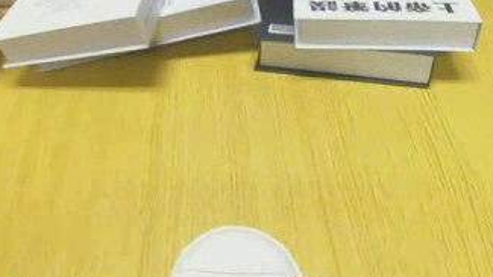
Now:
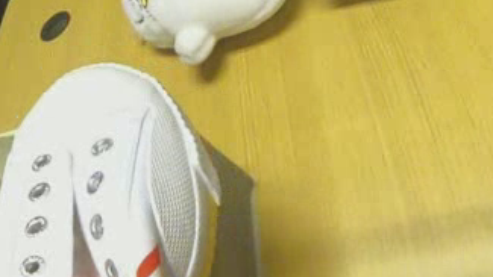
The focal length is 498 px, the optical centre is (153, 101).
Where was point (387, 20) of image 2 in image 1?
[41, 103]
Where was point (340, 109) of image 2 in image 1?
out of view
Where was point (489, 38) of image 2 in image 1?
[112, 136]
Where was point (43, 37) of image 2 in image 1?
out of view
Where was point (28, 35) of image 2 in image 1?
out of view
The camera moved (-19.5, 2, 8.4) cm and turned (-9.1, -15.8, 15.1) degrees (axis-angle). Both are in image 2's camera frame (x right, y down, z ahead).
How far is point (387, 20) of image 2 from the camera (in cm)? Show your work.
In image 1: (41, 103)
Lens distortion: too large to triangulate
Depth by eye ≈ 41.3 cm
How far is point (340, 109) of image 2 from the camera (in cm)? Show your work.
In image 1: out of view, so can't triangulate
Depth by eye ≈ 39.5 cm
